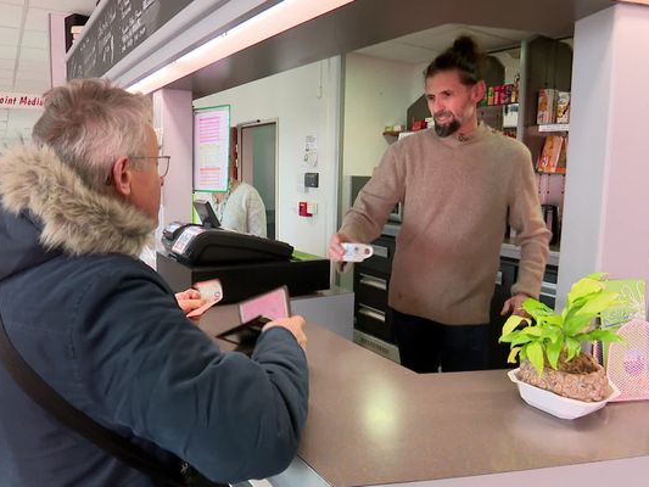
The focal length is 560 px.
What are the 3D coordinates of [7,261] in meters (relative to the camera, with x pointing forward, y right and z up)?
(0.80, -0.45, -0.03)

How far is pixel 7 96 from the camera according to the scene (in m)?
6.96

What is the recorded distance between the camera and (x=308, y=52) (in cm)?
186

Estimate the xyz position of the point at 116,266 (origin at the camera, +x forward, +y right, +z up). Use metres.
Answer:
(0.80, -0.29, -0.03)

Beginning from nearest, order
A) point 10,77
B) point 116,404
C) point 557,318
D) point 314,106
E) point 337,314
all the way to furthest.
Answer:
point 116,404 → point 557,318 → point 337,314 → point 314,106 → point 10,77

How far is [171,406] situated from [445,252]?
1244 mm

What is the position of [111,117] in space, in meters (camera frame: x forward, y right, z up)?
(0.89, -0.34, 0.20)

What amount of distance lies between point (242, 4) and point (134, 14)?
4.29 feet

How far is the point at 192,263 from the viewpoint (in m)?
2.03

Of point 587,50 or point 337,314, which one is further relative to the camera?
point 337,314

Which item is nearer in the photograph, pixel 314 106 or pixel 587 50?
pixel 587 50

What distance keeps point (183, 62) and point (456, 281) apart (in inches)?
51.2

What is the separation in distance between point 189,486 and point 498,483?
0.51m

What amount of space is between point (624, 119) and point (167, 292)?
40.1 inches

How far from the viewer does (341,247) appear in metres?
1.63

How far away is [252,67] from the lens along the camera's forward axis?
6.90ft

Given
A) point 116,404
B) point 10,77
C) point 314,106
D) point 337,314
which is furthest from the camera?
point 10,77

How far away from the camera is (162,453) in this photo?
892 mm

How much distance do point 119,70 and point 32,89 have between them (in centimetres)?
781

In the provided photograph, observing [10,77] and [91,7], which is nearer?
[91,7]

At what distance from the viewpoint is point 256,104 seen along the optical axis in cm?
583

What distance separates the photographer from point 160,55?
2.09 m

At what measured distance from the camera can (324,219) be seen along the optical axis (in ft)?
15.9
